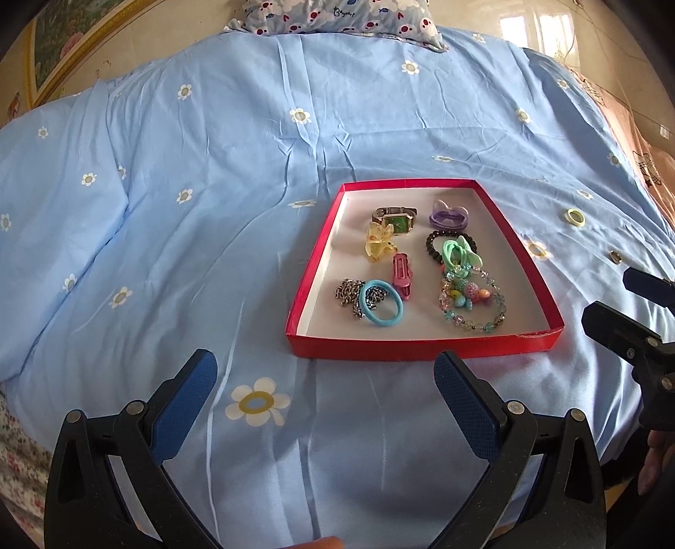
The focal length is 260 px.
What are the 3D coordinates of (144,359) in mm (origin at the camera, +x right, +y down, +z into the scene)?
(-193, 87, 218)

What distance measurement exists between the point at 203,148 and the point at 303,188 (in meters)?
0.297

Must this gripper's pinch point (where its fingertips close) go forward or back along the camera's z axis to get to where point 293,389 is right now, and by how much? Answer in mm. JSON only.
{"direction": "forward", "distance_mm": 44}

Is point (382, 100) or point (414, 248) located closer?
point (414, 248)

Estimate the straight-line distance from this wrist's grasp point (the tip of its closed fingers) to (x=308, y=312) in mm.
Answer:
96

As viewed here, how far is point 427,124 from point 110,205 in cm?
84.1

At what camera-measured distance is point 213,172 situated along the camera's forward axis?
53.9 cm

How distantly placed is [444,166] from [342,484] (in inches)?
19.72

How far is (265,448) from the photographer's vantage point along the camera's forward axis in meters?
0.133

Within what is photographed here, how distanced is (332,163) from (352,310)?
1.306ft

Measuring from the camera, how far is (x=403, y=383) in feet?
0.519

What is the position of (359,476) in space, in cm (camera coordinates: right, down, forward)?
(1.9, 11.1, 11.4)

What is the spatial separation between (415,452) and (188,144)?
71.8 cm

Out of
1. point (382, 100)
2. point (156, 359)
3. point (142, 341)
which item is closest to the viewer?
point (156, 359)

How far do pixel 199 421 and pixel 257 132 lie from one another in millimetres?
569

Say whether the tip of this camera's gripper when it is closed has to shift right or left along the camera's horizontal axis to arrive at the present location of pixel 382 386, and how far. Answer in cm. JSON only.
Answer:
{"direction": "right", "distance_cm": 3.8}

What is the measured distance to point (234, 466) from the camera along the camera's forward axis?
0.125m

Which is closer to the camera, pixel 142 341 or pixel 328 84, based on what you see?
pixel 142 341

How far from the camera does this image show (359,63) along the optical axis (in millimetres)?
477

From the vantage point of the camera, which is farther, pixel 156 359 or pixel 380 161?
pixel 380 161

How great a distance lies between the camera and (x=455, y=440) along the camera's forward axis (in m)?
0.114

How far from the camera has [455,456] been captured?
0.107 meters

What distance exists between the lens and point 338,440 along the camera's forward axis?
0.431 feet

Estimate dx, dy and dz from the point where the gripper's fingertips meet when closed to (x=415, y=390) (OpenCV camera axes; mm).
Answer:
(59, 39, 20)

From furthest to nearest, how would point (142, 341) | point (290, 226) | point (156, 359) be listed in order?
point (290, 226) → point (142, 341) → point (156, 359)

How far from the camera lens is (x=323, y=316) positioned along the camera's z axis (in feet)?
0.735

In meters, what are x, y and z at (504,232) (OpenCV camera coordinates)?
(0.200, -0.051, 0.239)
